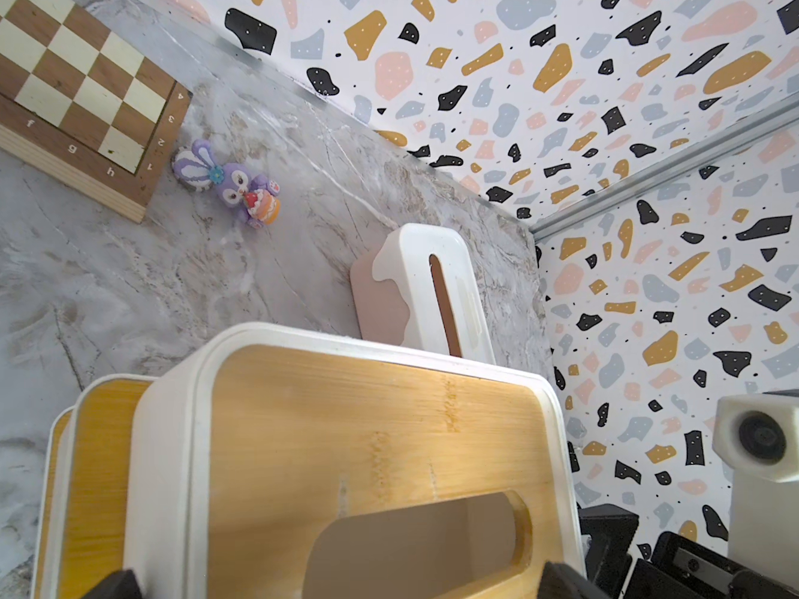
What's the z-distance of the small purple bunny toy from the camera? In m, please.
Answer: Around 0.364 meters.
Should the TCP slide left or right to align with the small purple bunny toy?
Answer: left
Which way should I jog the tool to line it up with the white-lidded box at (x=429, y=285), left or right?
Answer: The white-lidded box? right.
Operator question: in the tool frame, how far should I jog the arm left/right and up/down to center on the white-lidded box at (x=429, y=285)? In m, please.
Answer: The gripper should go 0.091 meters to the right and 0.039 meters down.
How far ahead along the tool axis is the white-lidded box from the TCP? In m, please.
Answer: About 0.351 meters along the axis.
